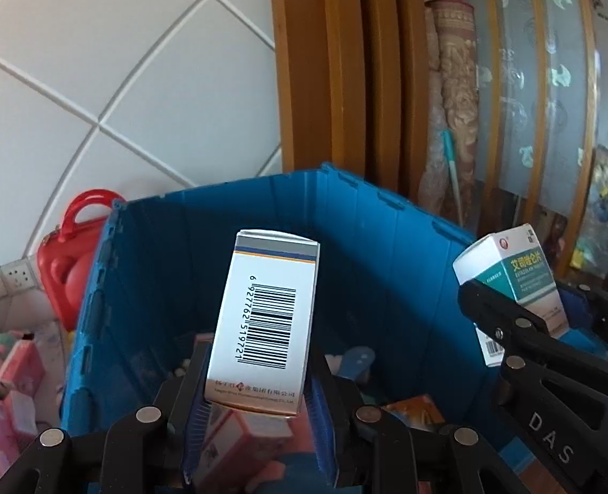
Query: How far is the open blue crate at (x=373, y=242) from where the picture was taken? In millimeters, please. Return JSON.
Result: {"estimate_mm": 504}
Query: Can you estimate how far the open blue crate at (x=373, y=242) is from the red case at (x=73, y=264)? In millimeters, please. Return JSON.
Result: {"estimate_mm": 544}
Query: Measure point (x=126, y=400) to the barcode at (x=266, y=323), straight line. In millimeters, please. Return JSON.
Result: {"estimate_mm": 186}
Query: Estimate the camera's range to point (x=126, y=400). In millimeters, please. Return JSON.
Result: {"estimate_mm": 205}
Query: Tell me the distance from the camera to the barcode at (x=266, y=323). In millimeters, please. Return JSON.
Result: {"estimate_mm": 99}
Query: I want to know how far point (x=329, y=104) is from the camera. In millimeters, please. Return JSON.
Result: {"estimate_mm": 778}
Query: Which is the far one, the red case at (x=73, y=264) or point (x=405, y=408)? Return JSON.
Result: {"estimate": "red case at (x=73, y=264)"}
